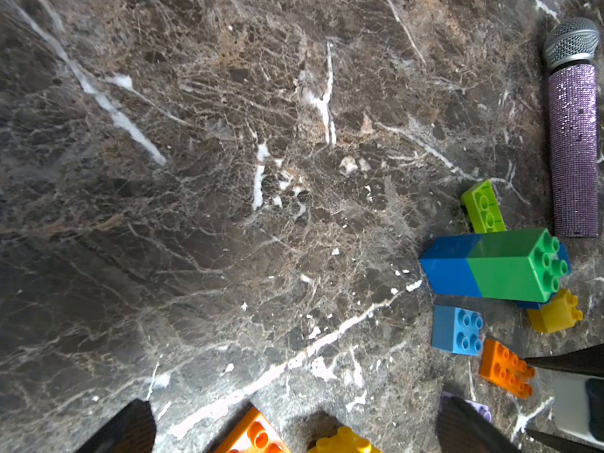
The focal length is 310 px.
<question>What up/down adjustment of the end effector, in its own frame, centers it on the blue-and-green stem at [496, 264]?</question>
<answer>2.1cm down</answer>
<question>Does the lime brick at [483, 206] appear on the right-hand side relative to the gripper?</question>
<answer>yes</answer>
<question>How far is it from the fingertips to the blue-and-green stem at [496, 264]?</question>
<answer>17.5cm</answer>
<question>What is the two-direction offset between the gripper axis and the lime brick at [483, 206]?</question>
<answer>17.6cm right and 2.1cm down</answer>
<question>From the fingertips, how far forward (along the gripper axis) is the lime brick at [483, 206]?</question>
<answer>20.4cm</answer>
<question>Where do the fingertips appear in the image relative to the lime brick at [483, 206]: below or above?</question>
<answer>below</answer>
